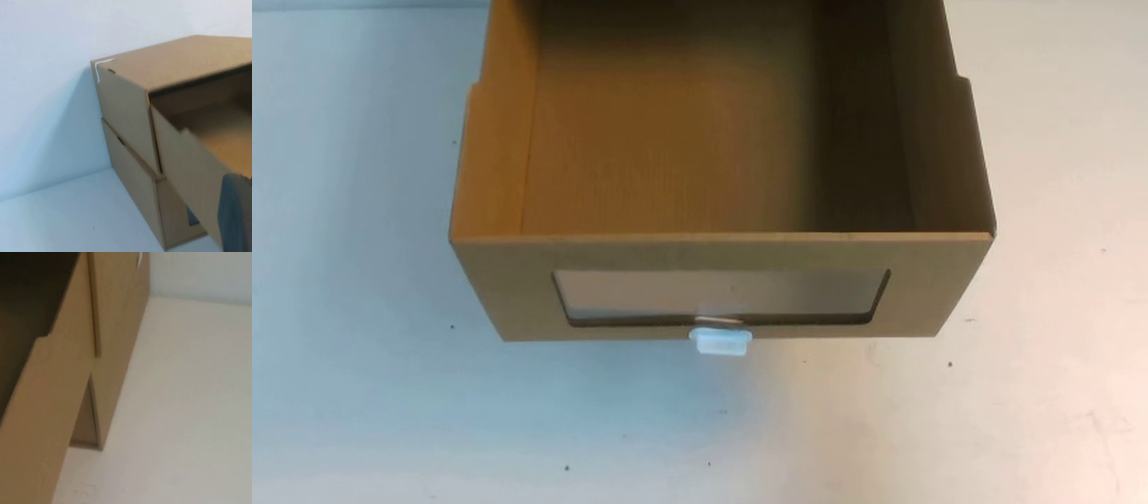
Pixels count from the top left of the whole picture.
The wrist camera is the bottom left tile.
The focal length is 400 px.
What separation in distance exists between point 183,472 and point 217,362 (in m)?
0.205

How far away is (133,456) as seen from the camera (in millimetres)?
490

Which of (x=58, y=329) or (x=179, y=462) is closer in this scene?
(x=58, y=329)

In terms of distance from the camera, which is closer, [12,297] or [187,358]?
[12,297]

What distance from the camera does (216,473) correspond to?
0.467 m

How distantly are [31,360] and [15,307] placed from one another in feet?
0.747

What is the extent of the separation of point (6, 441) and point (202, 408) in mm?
352

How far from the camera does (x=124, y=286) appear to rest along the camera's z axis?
483 millimetres

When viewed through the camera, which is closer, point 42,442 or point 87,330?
point 42,442

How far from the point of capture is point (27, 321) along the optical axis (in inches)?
17.47

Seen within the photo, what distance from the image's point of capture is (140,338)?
2.159ft

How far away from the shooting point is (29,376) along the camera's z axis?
252 mm

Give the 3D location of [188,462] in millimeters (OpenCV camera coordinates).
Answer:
(75, 102, 479)

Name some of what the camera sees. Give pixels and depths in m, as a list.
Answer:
- drawer (31, 417): 0.263 m

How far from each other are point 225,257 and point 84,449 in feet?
1.320

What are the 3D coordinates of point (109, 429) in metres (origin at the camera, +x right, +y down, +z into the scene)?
(-0.021, 0.066, 0.522)

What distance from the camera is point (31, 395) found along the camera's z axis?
0.260 m

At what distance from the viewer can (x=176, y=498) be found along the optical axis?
447mm
